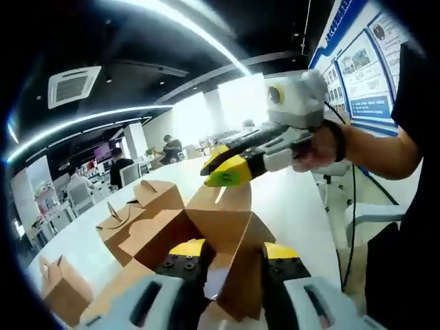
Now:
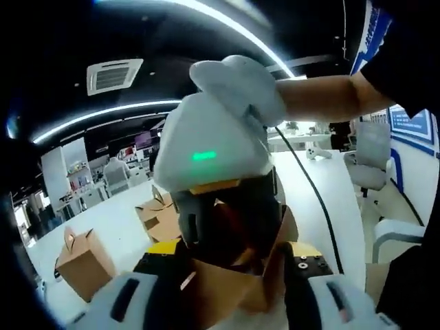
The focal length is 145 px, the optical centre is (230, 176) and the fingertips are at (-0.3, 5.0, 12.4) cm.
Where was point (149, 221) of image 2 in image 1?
[109, 240]
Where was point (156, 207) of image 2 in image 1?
[114, 224]
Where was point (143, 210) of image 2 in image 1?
[102, 229]
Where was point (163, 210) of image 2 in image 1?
[120, 227]
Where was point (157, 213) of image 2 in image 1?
[116, 231]
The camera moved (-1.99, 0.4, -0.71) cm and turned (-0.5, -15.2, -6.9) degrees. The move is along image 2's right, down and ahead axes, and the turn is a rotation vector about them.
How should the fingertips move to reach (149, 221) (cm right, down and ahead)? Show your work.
Same point in image 1: (109, 240)
Lens distortion: too large to triangulate
Depth ≈ 18.6 cm
Right of the camera ≈ -12.2 cm
Down from the camera ≈ 6.7 cm
Offset = (right, down, depth) − fingertips = (-12.2, 6.7, 18.6) − (-0.3, 5.0, 12.4) = (-11.9, 1.7, 6.2) cm
Would closing now pinch that exact spot? no
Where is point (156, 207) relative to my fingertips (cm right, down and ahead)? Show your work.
Same point in image 1: (114, 224)
Lens distortion: too large to triangulate
Depth ≈ 21.8 cm
Right of the camera ≈ -12.5 cm
Down from the camera ≈ 5.2 cm
Offset = (right, down, depth) − fingertips = (-12.5, 5.2, 21.8) − (-0.3, 5.0, 12.4) = (-12.2, 0.2, 9.4) cm
Would closing now pinch that exact spot? no
